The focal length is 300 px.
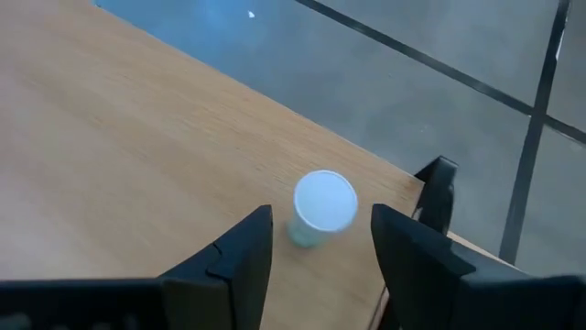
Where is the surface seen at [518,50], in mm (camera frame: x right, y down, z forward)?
(1232, -642, 1648)

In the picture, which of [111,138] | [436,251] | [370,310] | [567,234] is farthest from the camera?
[567,234]

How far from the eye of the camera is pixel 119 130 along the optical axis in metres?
0.19

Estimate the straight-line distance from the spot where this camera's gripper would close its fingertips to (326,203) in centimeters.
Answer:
1.3

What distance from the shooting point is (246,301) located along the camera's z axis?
7.1cm

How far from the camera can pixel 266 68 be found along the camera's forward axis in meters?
1.36

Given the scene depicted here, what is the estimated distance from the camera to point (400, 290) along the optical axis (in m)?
0.08

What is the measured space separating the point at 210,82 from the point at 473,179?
1.34 m

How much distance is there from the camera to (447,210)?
0.594 feet

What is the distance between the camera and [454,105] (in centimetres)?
142.5

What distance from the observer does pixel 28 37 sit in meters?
0.21

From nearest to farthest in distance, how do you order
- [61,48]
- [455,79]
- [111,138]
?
[111,138] < [61,48] < [455,79]

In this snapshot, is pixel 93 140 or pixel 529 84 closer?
pixel 93 140

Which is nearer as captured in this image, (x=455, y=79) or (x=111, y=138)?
(x=111, y=138)

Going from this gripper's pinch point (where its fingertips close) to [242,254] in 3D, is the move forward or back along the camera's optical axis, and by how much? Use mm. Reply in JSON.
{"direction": "back", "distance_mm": 41}

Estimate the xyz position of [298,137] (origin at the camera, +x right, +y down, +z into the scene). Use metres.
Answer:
(-0.001, -0.019, 0.203)

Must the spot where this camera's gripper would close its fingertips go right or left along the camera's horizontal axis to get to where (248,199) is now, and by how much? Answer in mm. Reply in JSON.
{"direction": "left", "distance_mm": 41}

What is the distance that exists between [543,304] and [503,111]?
5.706ft

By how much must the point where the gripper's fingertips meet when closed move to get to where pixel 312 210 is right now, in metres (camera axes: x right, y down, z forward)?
(-0.005, 0.000, 0.011)

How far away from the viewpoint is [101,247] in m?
0.16

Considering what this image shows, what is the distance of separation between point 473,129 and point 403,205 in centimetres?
142.0

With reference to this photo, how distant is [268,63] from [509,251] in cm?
127.8

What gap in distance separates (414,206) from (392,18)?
1702 mm

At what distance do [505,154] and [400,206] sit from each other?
1.46 m

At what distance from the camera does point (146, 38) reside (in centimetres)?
22.0

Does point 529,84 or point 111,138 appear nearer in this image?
point 111,138

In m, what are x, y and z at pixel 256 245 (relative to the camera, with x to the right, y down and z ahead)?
(-0.011, 0.021, 0.077)
